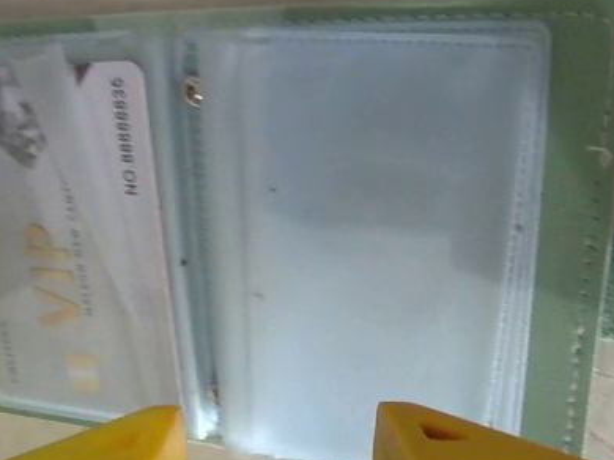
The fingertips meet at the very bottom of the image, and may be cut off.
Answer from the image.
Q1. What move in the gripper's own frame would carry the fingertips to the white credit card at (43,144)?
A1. 5.0 centimetres to the left, 2.6 centimetres up and 5.7 centimetres forward

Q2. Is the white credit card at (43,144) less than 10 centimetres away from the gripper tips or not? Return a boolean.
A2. true

